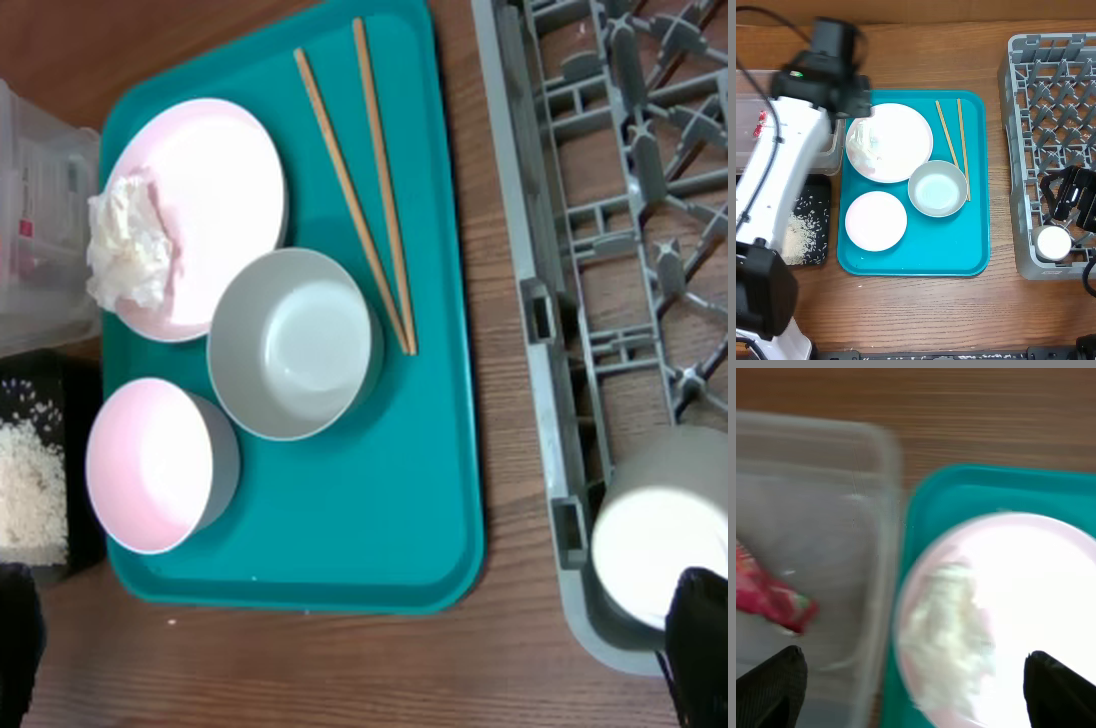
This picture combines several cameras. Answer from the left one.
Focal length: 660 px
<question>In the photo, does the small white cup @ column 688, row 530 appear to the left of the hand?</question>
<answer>No.</answer>
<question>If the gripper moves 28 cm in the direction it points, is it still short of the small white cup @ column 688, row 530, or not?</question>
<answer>No.</answer>
